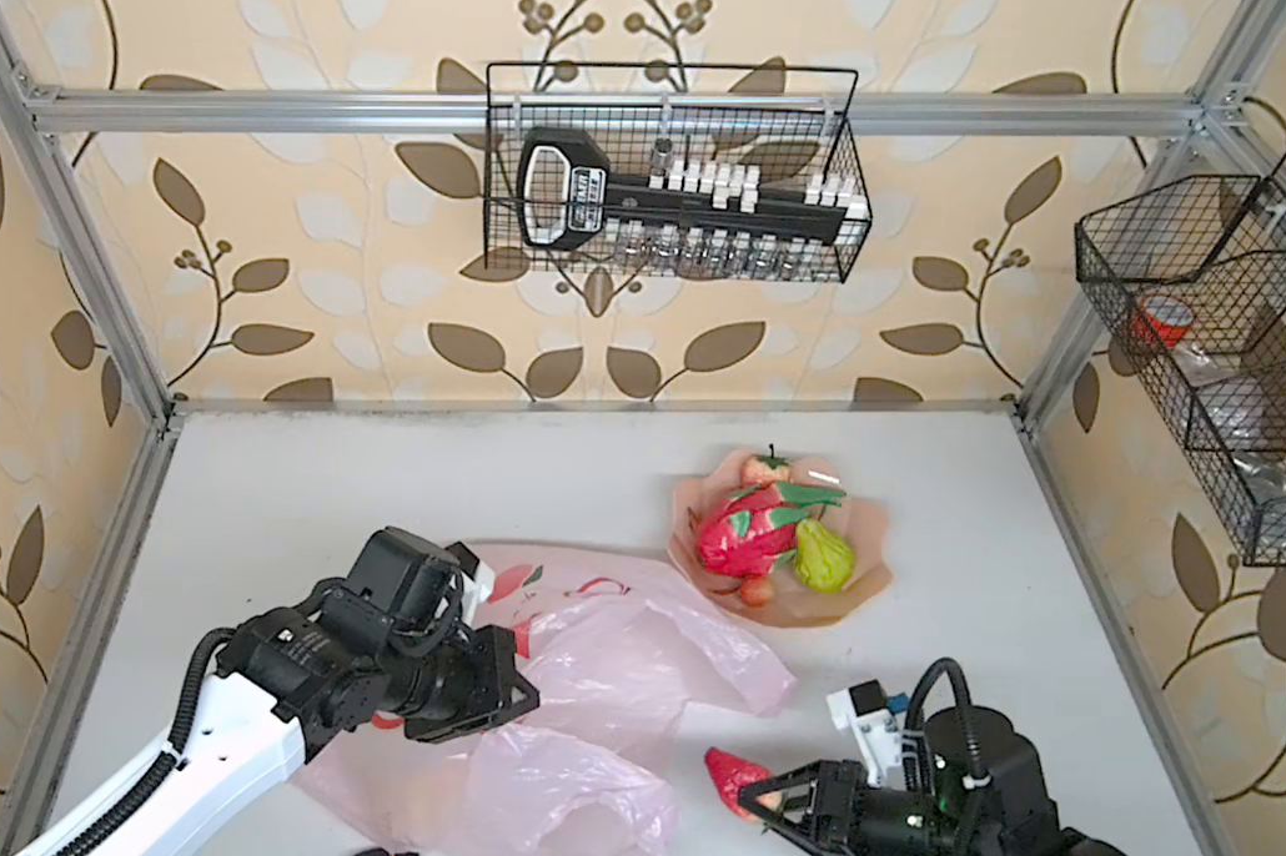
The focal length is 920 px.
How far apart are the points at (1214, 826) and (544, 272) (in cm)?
93.1
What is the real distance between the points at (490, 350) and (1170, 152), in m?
0.777
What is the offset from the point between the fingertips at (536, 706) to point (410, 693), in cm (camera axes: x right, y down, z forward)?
-8.6, -3.8, -12.8
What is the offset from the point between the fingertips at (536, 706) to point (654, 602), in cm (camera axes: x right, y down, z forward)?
10.9, -7.6, 9.0
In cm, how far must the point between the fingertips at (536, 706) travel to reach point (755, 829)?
20.9
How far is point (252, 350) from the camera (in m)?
1.193
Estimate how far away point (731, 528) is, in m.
0.980
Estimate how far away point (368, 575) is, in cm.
59.4
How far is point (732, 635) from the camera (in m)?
0.844
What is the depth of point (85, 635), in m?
1.070
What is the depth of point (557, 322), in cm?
115.6
